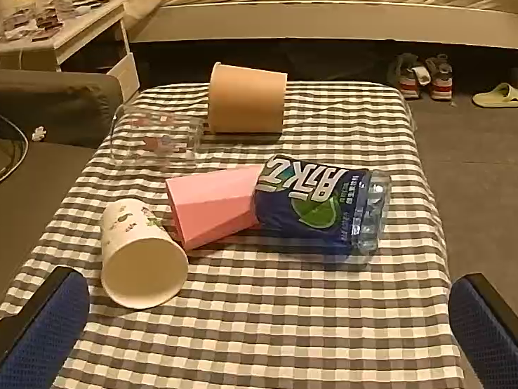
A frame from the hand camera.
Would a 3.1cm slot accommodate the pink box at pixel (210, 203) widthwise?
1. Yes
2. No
2. No
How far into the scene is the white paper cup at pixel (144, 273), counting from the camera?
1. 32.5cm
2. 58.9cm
1. 32.5cm
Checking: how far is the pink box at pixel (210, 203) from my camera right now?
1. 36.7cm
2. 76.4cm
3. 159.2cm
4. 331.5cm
1. 36.7cm
